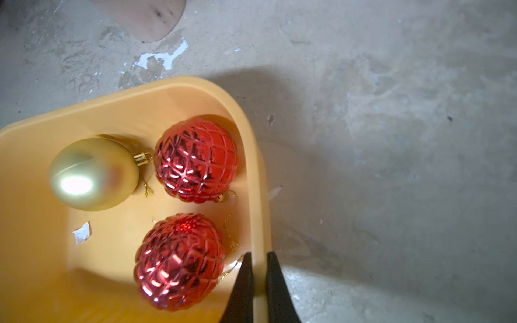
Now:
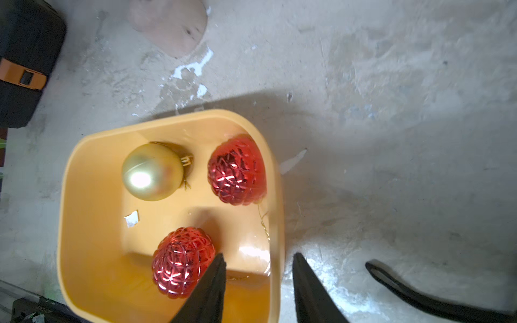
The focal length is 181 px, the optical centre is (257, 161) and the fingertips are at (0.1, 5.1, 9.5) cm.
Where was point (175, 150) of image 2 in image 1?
[127, 146]
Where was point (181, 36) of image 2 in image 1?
[149, 17]
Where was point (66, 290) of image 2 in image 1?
out of view
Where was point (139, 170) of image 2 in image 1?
[73, 173]
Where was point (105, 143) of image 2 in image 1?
[37, 135]
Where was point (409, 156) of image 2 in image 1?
[393, 218]
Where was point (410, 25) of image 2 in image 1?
[417, 64]
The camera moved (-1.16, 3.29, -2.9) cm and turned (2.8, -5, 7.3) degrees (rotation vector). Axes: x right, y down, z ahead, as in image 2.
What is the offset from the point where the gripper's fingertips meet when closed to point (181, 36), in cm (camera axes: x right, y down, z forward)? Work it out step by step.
In image 1: (149, 17)
Lens distortion: small
Corrected for the turn = (149, 17) rotated by (-2.8, 5, -7.3) degrees = (157, 50)
Disparity in x = 157 - 181 = -24 px
Pixels from centre = 157 - 257 = -100 px
Depth = (focal length * move right - pixels from centre * move ahead) / disparity = (181 * (-1.16) - (-100) * (-2.9)) / (-24) = (-209.96 - 290) / (-24) = -499.96 / (-24) = 20.8 cm
Right of the camera ≈ -8.7 cm
Down from the camera ≈ -13.4 cm
From the fingertips = (right, down, depth) - fingertips = (-8.7, -13.4, 20.8) - (0.1, 5.1, 9.5) = (-8.8, -18.5, 11.3) cm
Would the fingertips close on that exact spot? no
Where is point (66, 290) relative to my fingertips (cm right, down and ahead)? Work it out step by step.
In image 1: out of view, so can't triangulate
Depth ≈ 18.3 cm
Right of the camera ≈ -19.4 cm
Down from the camera ≈ 12.2 cm
From the fingertips = (right, down, depth) - fingertips = (-19.4, 12.2, 18.3) - (0.1, 5.1, 9.5) = (-19.5, 7.1, 8.8) cm
Would the fingertips close on that exact spot? no
